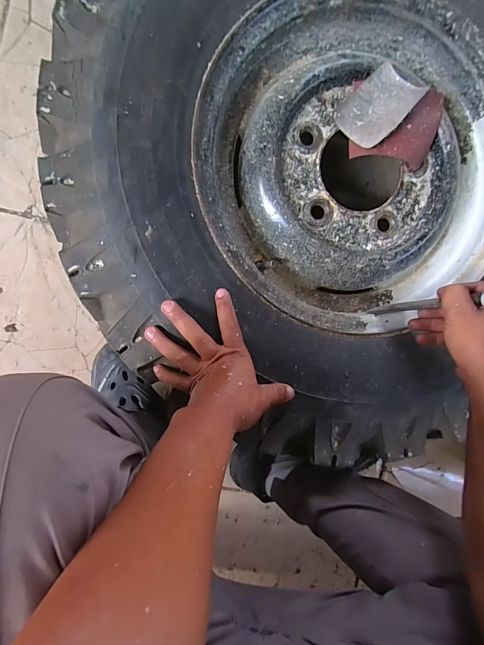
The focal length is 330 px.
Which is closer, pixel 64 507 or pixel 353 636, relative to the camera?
pixel 64 507

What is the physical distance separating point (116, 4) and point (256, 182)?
229 millimetres

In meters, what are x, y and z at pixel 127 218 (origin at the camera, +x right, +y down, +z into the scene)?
(-0.122, -0.112, 0.355)

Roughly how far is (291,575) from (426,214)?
0.677 m

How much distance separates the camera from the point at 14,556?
14.5cm

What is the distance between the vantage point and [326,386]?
0.400m

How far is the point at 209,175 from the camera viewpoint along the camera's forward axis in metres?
0.408

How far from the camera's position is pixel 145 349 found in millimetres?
382

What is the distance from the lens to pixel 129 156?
1.157 feet

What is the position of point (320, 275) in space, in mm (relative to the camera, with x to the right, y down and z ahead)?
(108, -65, 454)

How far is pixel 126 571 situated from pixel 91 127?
15.35 inches

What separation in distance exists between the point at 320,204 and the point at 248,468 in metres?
0.423

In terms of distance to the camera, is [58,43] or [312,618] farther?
[58,43]

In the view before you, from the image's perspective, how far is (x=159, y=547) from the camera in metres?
0.162

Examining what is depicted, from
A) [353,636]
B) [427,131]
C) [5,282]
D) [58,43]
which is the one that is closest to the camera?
[353,636]

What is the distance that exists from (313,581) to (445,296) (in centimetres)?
60.0

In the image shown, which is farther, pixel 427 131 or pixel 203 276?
pixel 427 131

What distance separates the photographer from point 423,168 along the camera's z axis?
1.514 ft

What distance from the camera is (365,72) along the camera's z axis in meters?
0.427

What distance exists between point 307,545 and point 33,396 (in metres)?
0.647

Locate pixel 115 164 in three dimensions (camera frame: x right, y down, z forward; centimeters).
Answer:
(-13.3, -16.7, 34.9)

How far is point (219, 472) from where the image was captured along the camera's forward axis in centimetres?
24.2

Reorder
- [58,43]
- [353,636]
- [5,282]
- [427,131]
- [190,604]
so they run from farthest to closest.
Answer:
[5,282] > [427,131] > [58,43] > [353,636] > [190,604]
